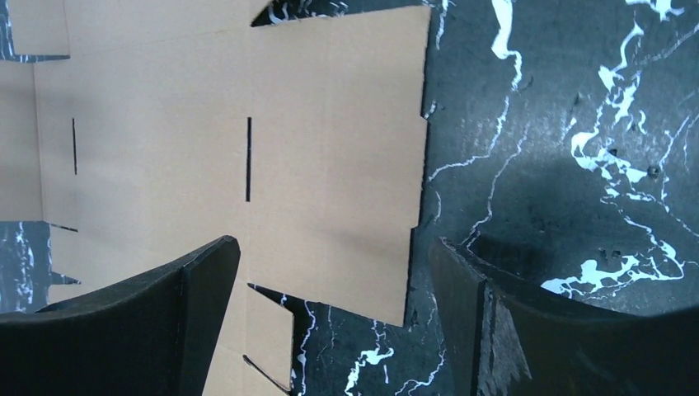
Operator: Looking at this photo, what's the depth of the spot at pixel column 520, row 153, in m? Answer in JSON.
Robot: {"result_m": 0.170}
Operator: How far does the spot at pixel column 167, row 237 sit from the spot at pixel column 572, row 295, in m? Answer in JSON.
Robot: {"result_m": 0.299}
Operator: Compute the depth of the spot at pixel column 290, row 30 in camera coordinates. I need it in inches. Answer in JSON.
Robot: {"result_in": 9.1}
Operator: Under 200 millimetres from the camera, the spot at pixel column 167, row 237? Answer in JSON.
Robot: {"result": false}
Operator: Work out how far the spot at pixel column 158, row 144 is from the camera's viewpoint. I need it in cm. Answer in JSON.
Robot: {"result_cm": 30.5}
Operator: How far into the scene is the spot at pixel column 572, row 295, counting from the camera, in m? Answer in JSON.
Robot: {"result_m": 0.164}
